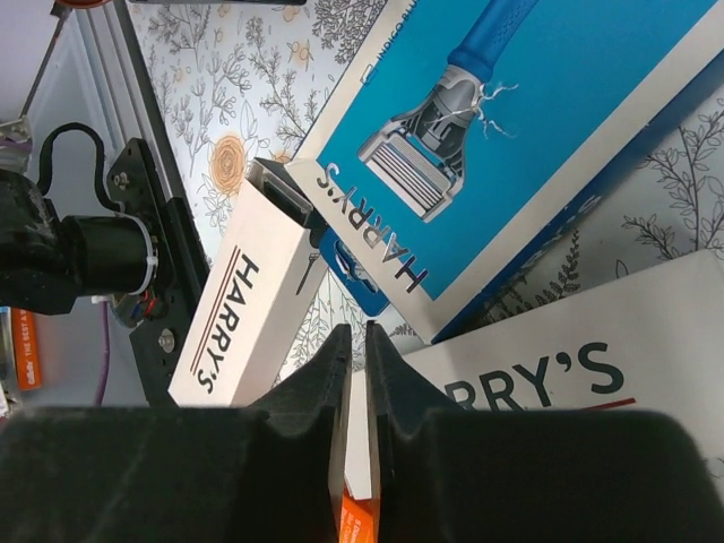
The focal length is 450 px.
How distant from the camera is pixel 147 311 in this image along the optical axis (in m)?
0.38

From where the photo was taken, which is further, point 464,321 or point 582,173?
point 464,321

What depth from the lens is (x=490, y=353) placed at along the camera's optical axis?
0.16m

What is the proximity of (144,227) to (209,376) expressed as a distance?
5.89 inches

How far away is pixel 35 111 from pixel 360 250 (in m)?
0.56

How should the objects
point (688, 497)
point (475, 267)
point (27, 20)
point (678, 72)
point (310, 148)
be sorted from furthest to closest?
1. point (27, 20)
2. point (310, 148)
3. point (475, 267)
4. point (678, 72)
5. point (688, 497)

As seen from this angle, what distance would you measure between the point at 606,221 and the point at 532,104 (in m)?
0.05

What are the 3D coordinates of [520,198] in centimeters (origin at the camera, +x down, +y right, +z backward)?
(-2.7, 5.4, -15.2)

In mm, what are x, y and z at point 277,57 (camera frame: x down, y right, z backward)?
(-135, -52, -272)

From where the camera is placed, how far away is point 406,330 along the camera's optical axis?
22.1 centimetres

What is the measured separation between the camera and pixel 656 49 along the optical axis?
0.13 meters

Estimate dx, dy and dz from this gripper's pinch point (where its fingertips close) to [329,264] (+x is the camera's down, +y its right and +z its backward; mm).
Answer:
(-25, -15, -76)

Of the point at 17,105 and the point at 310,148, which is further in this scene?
the point at 17,105

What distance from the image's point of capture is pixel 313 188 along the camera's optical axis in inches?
8.29

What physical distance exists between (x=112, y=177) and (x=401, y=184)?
340 mm

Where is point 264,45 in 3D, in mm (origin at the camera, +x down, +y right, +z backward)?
(-146, -62, -278)

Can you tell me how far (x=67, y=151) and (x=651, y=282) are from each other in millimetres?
565

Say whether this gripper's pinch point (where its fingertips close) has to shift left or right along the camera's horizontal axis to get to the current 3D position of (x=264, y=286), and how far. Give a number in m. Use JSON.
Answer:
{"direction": "left", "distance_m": 0.051}

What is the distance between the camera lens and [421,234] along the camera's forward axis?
0.18 m

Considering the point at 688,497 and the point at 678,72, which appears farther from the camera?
the point at 678,72

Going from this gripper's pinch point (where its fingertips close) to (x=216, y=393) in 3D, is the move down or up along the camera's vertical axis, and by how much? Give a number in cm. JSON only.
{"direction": "down", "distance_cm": 5.2}

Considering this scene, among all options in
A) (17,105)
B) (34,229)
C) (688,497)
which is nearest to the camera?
(688,497)

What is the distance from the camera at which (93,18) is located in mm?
431

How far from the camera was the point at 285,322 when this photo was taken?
25.4cm

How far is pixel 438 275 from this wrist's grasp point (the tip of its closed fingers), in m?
0.04

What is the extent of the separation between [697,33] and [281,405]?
145 millimetres

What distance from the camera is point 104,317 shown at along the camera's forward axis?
0.44 metres
